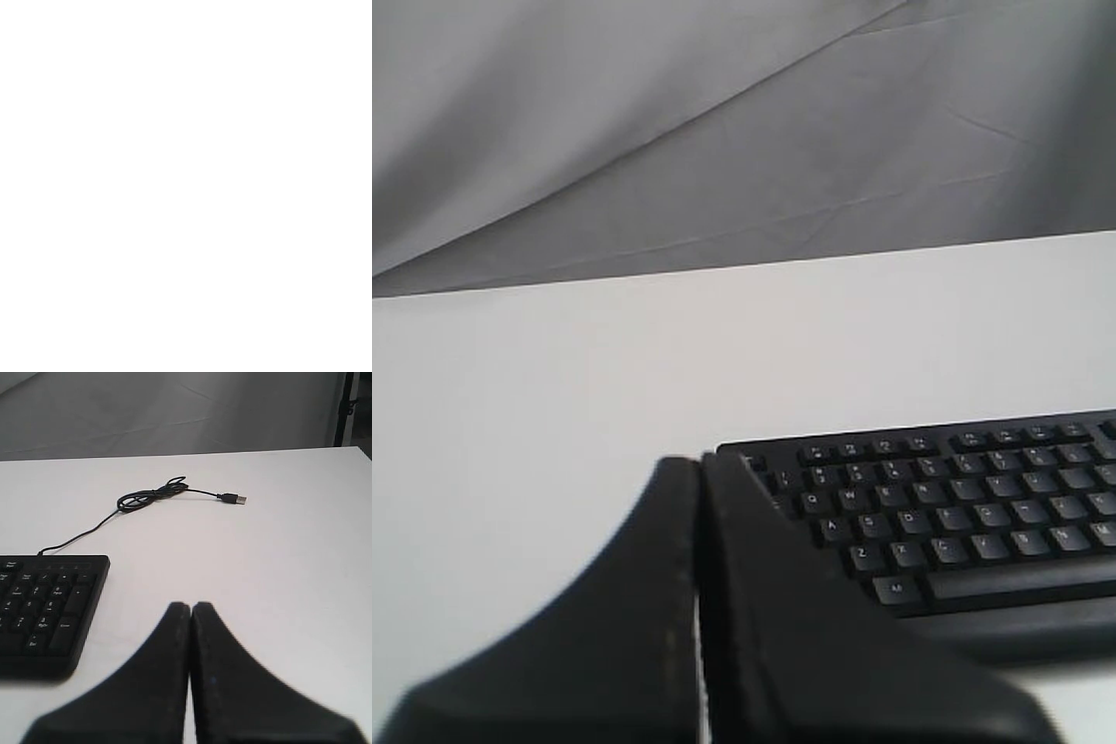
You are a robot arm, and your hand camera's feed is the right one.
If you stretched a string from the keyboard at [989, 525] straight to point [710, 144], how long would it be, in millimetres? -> 711 millimetres
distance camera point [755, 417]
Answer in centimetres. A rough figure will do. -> 47 centimetres
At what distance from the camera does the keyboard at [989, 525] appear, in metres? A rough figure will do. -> 0.36 metres
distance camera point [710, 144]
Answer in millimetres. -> 955 millimetres
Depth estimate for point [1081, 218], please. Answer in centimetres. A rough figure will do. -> 111 centimetres
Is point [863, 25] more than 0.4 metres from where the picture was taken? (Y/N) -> Y
